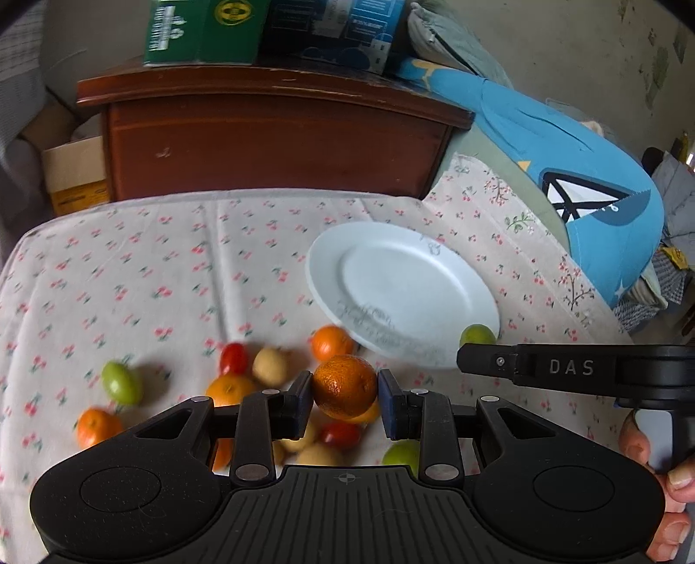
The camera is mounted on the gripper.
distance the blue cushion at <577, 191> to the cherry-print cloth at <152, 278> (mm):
447
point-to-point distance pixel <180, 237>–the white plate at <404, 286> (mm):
238
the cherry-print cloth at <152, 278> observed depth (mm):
256
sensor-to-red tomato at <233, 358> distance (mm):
210
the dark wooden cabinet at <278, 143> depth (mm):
340
